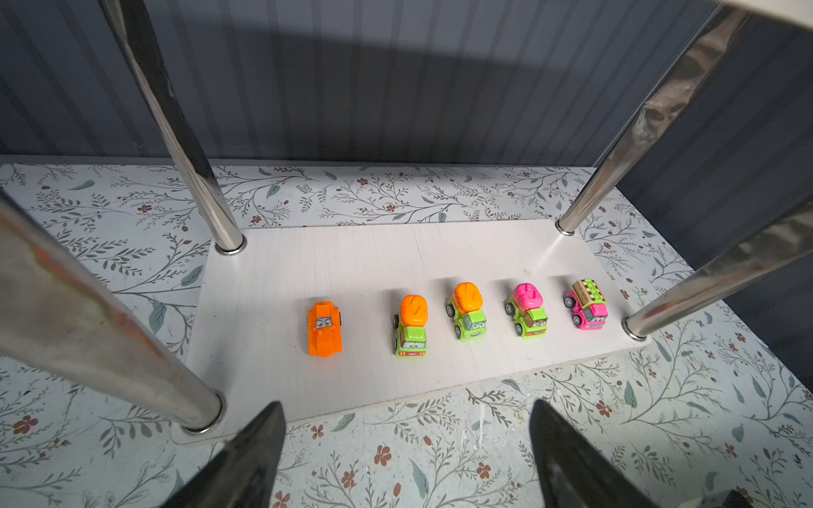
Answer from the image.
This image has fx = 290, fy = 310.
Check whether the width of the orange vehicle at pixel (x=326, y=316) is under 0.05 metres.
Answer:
yep
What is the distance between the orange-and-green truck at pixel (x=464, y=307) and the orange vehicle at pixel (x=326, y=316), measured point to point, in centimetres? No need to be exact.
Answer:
Best guess: 13 centimetres.
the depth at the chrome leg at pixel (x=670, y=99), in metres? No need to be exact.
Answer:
I'd estimate 0.30 metres.
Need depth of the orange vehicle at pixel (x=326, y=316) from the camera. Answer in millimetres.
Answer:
252 millimetres, roughly.
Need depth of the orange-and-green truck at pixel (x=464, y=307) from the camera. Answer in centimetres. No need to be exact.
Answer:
Depth: 29 centimetres.
